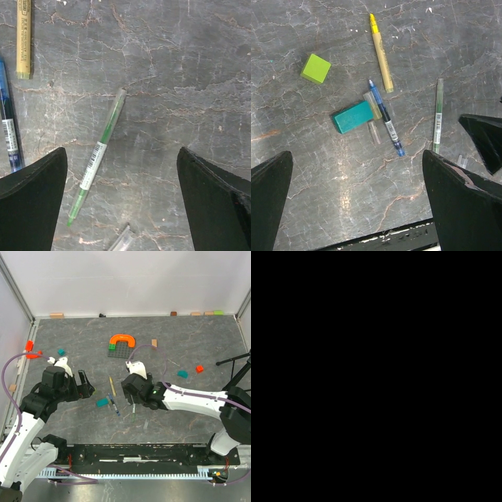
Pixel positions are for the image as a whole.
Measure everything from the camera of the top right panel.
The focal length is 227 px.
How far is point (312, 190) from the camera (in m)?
0.295
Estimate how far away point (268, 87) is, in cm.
26.2
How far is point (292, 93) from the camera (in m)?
0.273
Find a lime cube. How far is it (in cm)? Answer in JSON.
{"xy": [316, 68], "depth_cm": 25.6}
